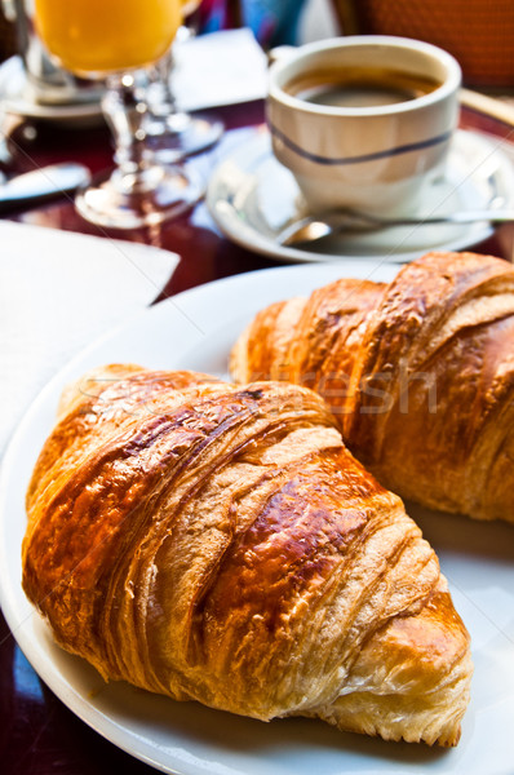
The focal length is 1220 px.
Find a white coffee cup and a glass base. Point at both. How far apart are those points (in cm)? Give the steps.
White coffee cup: at (362, 123), depth ≈ 49.4 cm
Glass base: at (140, 198), depth ≈ 58.0 cm
Difference across the image ≈ 10.0 cm
Depth difference = 58.0 - 49.4 = 8.6 cm
Total distance = √(difference across the image² + depth difference²) = √(10.0² + 8.6²) = 13.2 cm
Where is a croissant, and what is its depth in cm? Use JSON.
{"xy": [240, 559], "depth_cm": 35.7}
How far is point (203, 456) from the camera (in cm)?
36.6
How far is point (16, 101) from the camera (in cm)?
63.5
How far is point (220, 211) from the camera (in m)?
0.530
